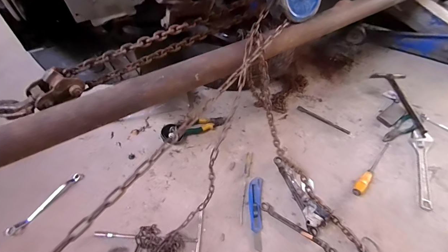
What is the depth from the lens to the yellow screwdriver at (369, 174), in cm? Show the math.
Edges: (388, 142), (355, 195)
Physical size across the line of sight ≈ 20.6 cm
Size in pixels = √((388 - 355)² + (195 - 142)²) = 62 px
Focal length ≈ 250 px
Distance = focal length · physical size / size in pixels = 250 · 20.6 / 62 = 83.1 cm
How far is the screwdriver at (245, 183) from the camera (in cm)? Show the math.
Edges: (250, 152), (240, 224)
Physical size across the line of sight ≈ 22.9 cm
Size in pixels = √((250 - 240)² + (224 - 152)²) = 73 px
Distance = focal length · physical size / size in pixels = 250 · 22.9 / 73 = 78.4 cm
